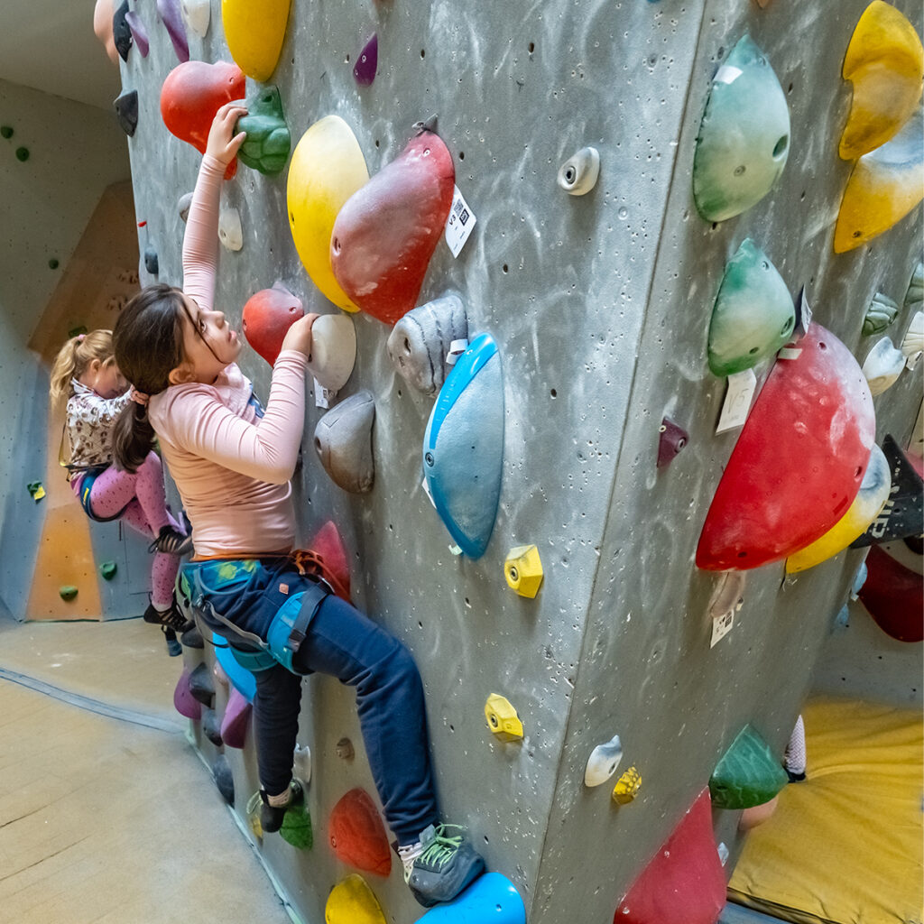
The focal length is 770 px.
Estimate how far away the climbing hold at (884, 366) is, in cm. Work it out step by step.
Endpoints: (866, 382), (901, 351)
Actual size: about 7.7 cm
Size in pixels = sqrt((901 - 866)^2 + (382 - 351)^2) = 47 px
Depth = focal length * actual size / size in pixels = 770 * 7.7 / 47 = 126.1 cm
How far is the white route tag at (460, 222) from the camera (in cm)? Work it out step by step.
Endpoints: (456, 185), (455, 258)
Actual size: about 9.5 cm
Size in pixels = sqrt((456 - 455)^2 + (258 - 185)^2) = 73 px
Depth = focal length * actual size / size in pixels = 770 * 9.5 / 73 = 100.2 cm
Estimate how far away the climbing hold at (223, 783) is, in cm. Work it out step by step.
Endpoints: (218, 754), (228, 806)
Actual size: about 15.9 cm
Size in pixels = sqrt((228 - 218)^2 + (806 - 754)^2) = 53 px
Depth = focal length * actual size / size in pixels = 770 * 15.9 / 53 = 231.0 cm
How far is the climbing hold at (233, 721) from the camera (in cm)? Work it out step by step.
Endpoints: (241, 694), (230, 747)
Actual size: about 14.3 cm
Size in pixels = sqrt((241 - 230)^2 + (747 - 694)^2) = 54 px
Depth = focal length * actual size / size in pixels = 770 * 14.3 / 54 = 203.9 cm
